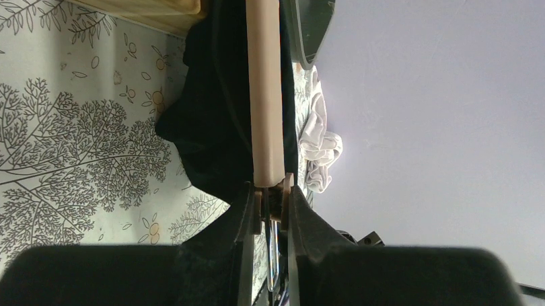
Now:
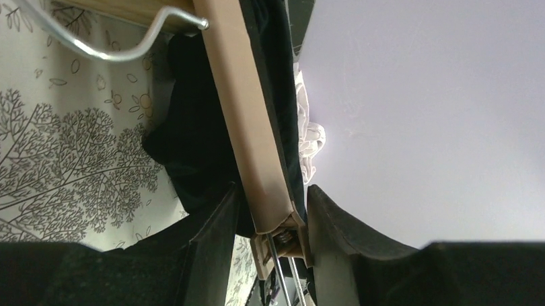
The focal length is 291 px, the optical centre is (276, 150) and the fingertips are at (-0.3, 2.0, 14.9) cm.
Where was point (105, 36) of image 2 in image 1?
[123, 38]
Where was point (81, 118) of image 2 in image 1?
[98, 108]
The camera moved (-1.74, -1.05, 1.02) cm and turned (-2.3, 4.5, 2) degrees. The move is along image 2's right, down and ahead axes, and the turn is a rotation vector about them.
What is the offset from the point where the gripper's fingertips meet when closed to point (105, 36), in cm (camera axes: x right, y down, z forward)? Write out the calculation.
In image 1: (123, 38)
Lens distortion: small
Without the rotation = (123, 38) rotated by (2.3, -4.5, -2) degrees = (85, 25)
Parallax in x = 85 − 105 = -20 px
Pixels from centre = 85 − 276 = -191 px
Depth = (focal length × move right − pixels from centre × move ahead) / parallax = (291 × (-1.74) − (-191) × 1.02) / (-20) = (-506.34 − (-194.82)) / (-20) = -311.52 / (-20) = 15.6 cm
Right of the camera ≈ -9.3 cm
Down from the camera ≈ -6.2 cm
Offset = (right, down, depth) − fingertips = (-9.3, -6.2, 15.6) − (-0.3, 2.0, 14.9) = (-9.0, -8.2, 0.7) cm
Between the fingers? no
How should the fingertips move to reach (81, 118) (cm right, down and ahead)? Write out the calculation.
In image 1: (98, 108)
Lens distortion: small, but the point shifts too little to triangulate reliably
Estimated depth ≈ 14.1 cm
Right of the camera ≈ -9.6 cm
Down from the camera ≈ -1.6 cm
Offset = (right, down, depth) − fingertips = (-9.6, -1.6, 14.1) − (-0.3, 2.0, 14.9) = (-9.3, -3.6, -0.8) cm
Between the fingers? no
